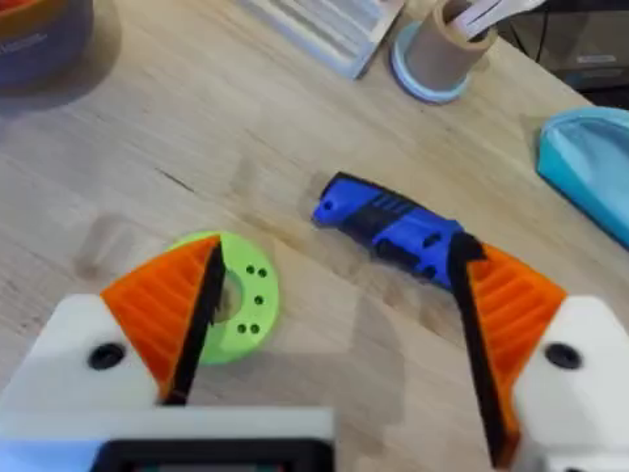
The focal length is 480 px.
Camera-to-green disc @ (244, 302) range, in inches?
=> It's roughly 12.9 inches from the lens.
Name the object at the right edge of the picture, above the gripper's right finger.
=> A teal pouch
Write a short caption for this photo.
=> Gripper above a cluttered wooden tabletop
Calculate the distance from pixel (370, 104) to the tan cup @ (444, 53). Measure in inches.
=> It comes to 2.9 inches.
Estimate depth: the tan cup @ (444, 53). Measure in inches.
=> About 15.2 inches.
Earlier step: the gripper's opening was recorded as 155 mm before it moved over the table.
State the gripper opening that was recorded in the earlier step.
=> The recorded gripper opening was 155 mm.
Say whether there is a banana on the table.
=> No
